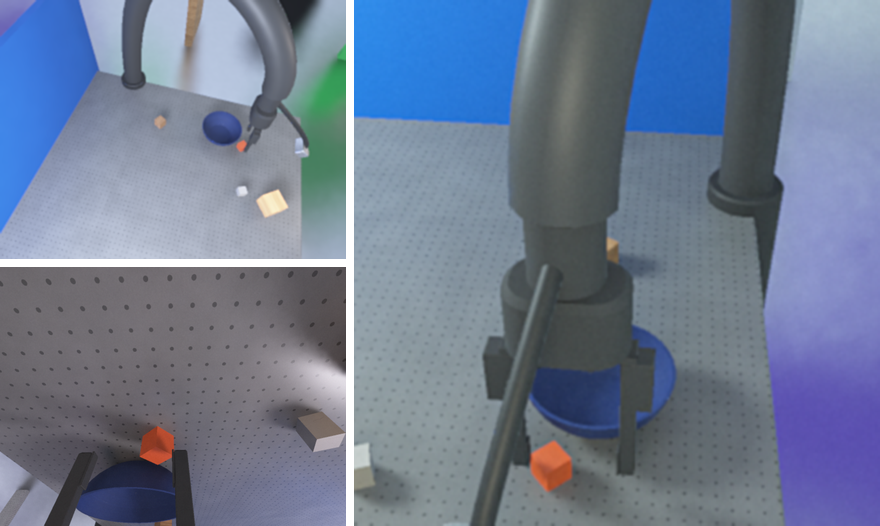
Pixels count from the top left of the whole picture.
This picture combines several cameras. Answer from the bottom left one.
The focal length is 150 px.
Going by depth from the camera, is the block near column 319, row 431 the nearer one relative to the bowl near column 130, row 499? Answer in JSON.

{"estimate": true}

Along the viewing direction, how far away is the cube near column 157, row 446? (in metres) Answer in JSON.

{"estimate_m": 0.131}

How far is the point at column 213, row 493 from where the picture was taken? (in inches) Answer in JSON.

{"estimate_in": 10.4}

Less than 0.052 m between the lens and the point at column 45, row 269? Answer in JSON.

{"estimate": false}

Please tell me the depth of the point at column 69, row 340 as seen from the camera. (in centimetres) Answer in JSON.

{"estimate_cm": 9.4}

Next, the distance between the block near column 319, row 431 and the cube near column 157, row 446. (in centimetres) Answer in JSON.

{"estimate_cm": 13.8}

